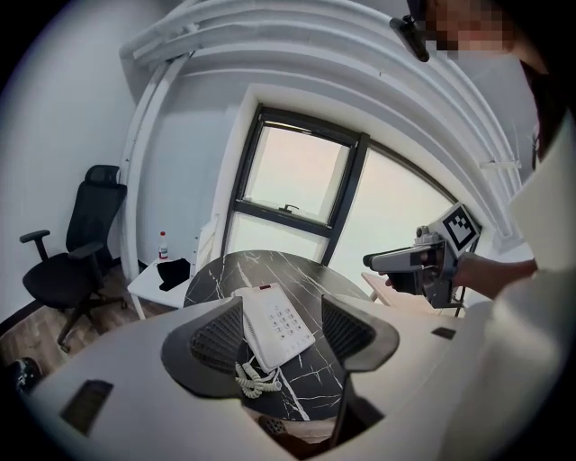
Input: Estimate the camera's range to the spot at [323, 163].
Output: 1083 millimeters
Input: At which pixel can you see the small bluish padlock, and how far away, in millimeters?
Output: The camera can't see the small bluish padlock from here.
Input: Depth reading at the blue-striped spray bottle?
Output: I'd need a view that shows the blue-striped spray bottle, and this one doesn't.
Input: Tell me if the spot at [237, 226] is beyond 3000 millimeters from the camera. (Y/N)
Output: N
